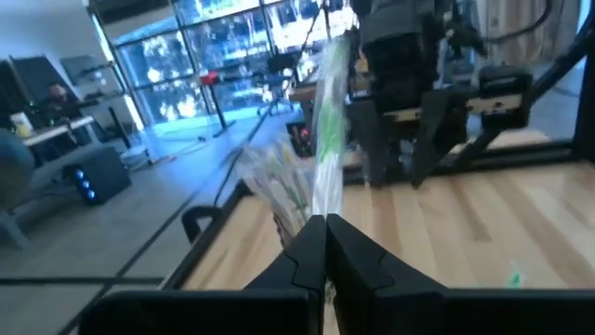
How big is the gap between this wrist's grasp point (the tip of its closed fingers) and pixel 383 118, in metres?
0.194

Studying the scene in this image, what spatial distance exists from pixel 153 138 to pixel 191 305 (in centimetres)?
557.7

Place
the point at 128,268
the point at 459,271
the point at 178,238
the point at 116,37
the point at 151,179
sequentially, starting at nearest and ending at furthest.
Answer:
the point at 459,271
the point at 128,268
the point at 178,238
the point at 151,179
the point at 116,37

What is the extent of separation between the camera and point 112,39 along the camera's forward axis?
4.774 m

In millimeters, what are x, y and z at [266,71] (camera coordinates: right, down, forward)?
(-498, -1493, 4526)

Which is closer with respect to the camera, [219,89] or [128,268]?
[128,268]

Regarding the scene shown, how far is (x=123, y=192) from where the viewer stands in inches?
134.84

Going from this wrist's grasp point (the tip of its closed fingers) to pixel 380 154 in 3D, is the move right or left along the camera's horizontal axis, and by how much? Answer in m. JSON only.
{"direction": "right", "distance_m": 0.058}

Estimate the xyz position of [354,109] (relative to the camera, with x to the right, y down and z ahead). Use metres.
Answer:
(0.049, -0.055, 0.269)

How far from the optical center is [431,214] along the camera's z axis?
532 millimetres

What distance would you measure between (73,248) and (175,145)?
2312 millimetres

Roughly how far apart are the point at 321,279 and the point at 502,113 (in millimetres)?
254

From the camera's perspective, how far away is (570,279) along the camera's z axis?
0.360 metres

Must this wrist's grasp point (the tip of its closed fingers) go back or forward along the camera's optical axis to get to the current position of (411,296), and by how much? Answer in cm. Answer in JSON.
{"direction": "back", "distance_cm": 6.5}

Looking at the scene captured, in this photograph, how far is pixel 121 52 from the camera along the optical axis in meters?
4.834

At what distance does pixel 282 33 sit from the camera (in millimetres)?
4300

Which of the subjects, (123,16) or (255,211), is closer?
(255,211)

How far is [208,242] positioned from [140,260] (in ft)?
6.135

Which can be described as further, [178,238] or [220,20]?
[220,20]

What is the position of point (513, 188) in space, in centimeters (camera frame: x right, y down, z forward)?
(39.2, 3.3, 54.5)

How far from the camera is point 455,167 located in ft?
2.053

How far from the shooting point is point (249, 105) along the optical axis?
189.29 inches

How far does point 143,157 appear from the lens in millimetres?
4113

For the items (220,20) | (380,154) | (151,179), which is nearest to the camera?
(380,154)

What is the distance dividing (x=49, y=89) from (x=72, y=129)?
474mm

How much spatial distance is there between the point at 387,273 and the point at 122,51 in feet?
19.347

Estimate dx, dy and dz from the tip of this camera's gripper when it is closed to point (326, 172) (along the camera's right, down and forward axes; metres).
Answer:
(0.002, -0.018, 0.022)
